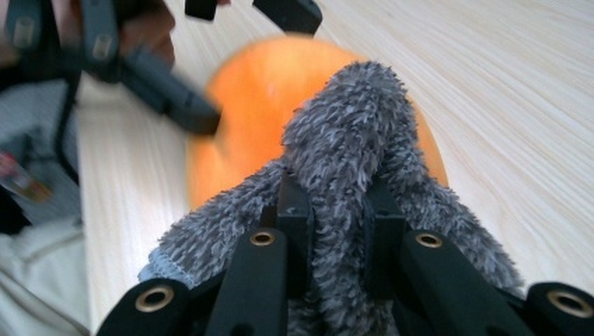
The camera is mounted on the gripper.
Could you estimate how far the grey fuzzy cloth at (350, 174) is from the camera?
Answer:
The depth is 8.2 centimetres.
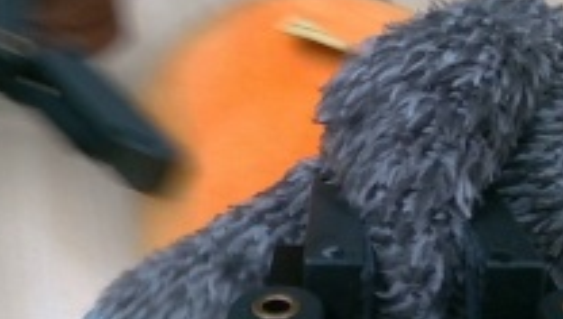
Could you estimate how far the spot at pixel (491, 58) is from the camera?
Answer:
The depth is 8.1 centimetres.
